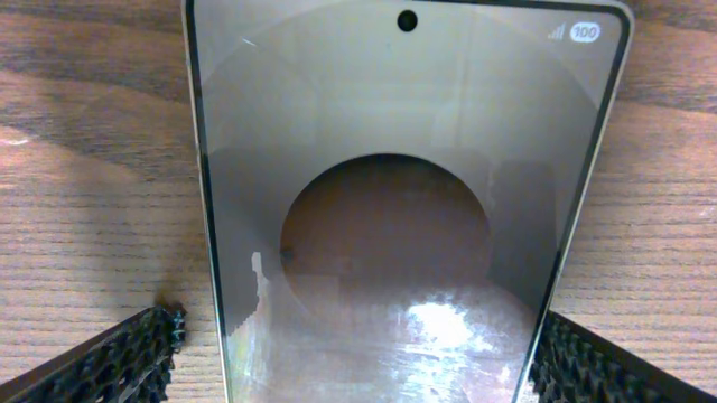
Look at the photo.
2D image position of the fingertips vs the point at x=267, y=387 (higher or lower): Higher.
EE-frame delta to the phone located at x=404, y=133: Right: 0.9 cm; up: 5.4 cm; back: 0.3 cm.
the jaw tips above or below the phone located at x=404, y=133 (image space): Below.
